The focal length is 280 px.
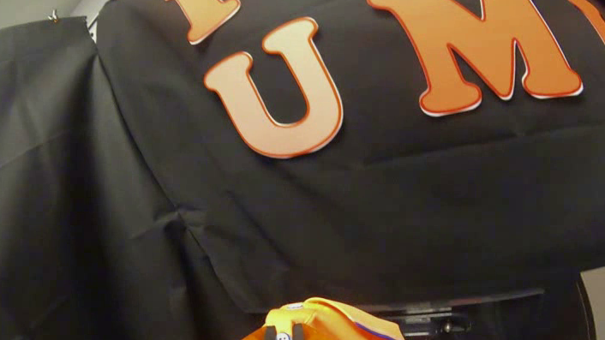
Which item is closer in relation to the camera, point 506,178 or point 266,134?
point 506,178

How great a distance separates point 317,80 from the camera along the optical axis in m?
0.555

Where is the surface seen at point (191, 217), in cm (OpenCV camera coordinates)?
(-32.6, 15.2, 75.5)

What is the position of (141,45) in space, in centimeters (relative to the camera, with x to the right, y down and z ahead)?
(-49.3, -48.6, 68.7)

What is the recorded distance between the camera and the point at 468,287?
1.888 feet

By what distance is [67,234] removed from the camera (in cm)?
50.0

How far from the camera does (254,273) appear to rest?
0.805 meters

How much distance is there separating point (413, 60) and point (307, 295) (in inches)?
32.43

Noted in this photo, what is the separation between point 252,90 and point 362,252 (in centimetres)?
53.5

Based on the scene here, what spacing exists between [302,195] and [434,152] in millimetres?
336

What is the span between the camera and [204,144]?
744 millimetres

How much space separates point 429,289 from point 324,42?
2.420 ft

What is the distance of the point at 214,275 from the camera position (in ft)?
2.545

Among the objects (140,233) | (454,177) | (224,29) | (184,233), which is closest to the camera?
(454,177)

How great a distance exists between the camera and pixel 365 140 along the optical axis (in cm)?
56.7

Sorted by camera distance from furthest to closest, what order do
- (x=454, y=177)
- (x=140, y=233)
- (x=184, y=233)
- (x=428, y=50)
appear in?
(x=184, y=233) → (x=140, y=233) → (x=454, y=177) → (x=428, y=50)

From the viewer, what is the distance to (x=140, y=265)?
0.635 metres

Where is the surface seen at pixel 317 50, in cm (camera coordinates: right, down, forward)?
(3.5, -28.8, 52.7)

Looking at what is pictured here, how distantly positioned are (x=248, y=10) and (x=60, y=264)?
2.793 feet

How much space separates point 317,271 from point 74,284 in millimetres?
703

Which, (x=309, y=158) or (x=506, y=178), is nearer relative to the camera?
(x=506, y=178)

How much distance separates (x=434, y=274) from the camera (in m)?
0.607

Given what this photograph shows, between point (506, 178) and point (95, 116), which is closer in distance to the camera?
point (506, 178)
